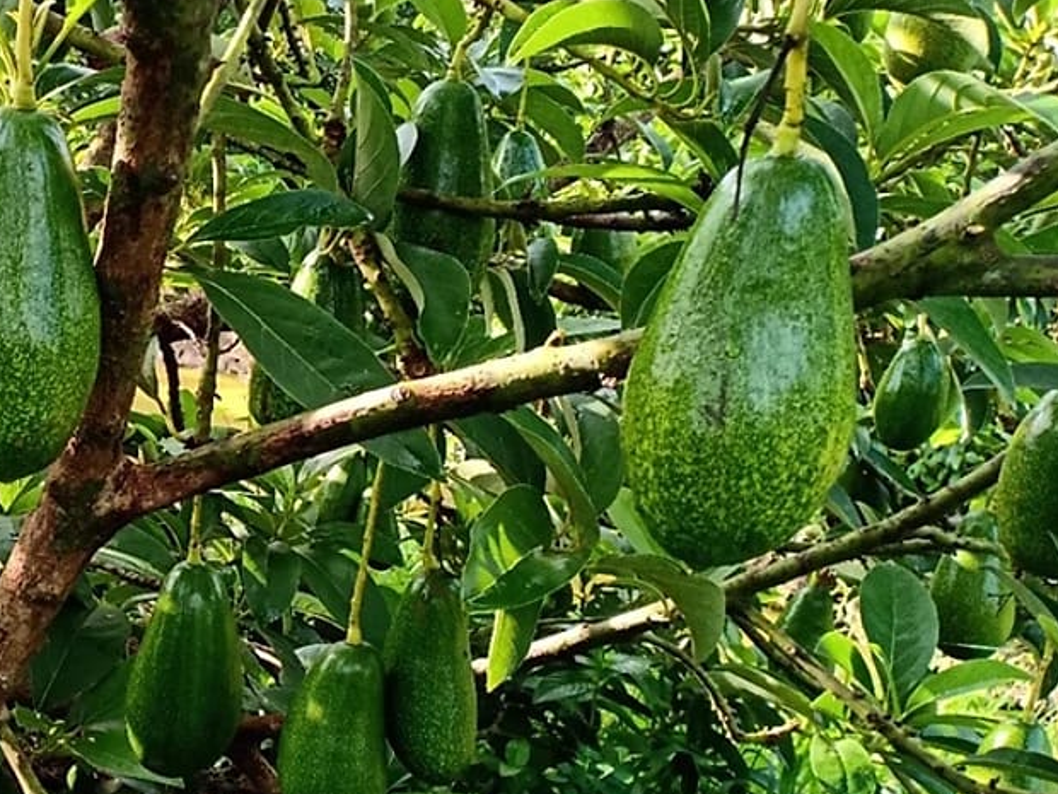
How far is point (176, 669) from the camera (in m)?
0.997
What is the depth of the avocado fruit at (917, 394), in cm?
126.9
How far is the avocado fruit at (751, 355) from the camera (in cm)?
57.6
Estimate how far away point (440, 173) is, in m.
0.985
